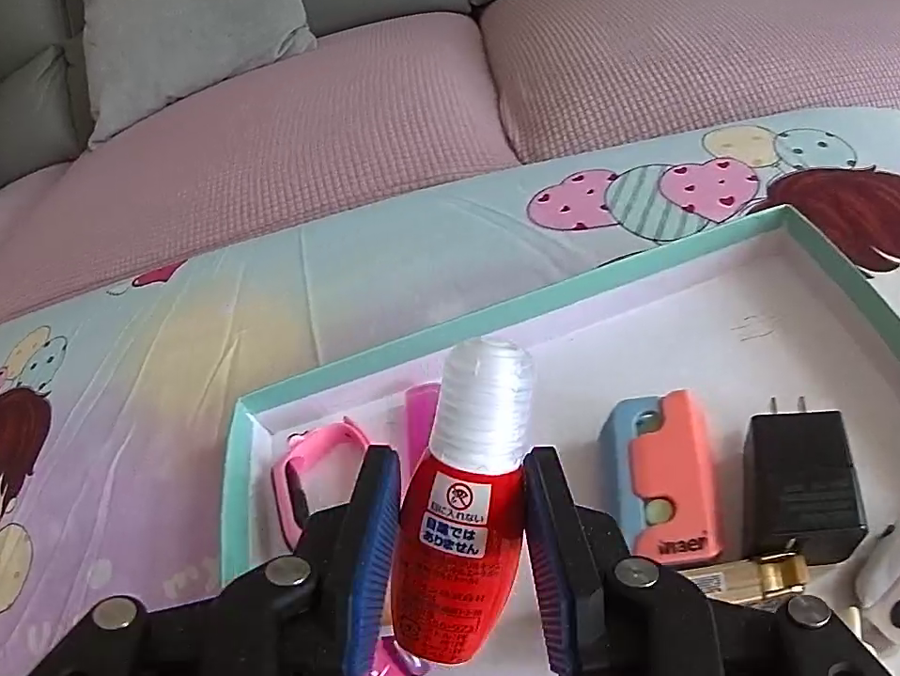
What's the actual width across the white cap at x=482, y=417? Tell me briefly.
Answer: 0.019 meters wide.
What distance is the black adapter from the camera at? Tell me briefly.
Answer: Approximately 0.155 meters.
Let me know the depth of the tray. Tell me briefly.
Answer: 0.249 meters from the camera.
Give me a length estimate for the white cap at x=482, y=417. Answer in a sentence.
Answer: I make the white cap at x=482, y=417 about 0.028 meters.
